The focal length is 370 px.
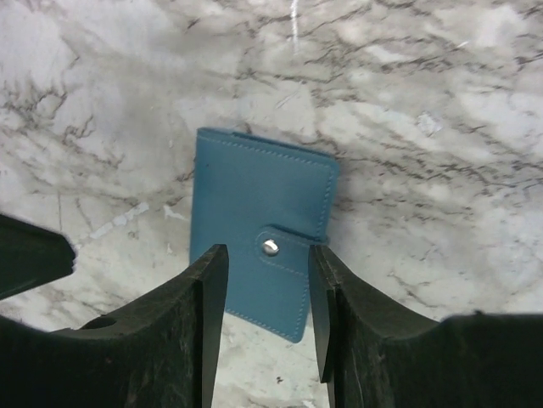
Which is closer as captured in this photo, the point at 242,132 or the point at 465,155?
the point at 465,155

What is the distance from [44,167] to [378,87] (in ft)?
0.77

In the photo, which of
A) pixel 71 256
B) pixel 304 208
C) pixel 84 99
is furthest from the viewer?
pixel 84 99

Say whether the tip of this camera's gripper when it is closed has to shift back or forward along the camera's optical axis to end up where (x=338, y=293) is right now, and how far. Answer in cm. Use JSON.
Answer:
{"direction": "back", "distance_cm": 5.7}

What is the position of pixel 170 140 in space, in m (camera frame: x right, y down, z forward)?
(-0.060, -0.038, 0.221)

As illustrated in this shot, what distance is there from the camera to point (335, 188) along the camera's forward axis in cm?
18.0

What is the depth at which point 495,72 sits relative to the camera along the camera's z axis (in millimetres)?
151

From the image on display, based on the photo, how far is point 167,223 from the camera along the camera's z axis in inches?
9.44

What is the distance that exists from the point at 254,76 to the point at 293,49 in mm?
25

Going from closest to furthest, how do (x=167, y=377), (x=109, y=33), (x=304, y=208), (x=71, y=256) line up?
(x=167, y=377) < (x=71, y=256) < (x=304, y=208) < (x=109, y=33)

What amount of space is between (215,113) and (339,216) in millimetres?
89

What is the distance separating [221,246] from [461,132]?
118 millimetres

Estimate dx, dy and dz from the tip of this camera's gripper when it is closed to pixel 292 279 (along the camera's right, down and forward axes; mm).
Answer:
(12, 21, 48)

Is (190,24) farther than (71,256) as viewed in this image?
Yes

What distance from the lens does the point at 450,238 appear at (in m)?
0.18

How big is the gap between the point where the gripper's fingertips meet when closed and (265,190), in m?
0.05

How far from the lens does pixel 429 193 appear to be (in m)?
0.17

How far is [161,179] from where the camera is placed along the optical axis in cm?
23.2

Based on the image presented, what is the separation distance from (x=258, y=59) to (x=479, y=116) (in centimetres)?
10.9

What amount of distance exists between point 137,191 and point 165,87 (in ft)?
0.23

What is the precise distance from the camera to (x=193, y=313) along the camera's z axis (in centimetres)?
9.1

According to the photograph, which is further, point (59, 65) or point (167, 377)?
point (59, 65)

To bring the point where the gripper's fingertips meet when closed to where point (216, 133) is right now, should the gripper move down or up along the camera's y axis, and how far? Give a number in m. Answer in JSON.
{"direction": "up", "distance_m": 0.058}

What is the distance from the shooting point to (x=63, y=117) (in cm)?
24.7

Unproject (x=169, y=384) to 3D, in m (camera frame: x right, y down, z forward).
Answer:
(-0.020, 0.036, 0.073)

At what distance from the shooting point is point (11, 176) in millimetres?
283

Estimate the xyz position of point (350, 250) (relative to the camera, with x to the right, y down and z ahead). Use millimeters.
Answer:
(43, 25, 198)
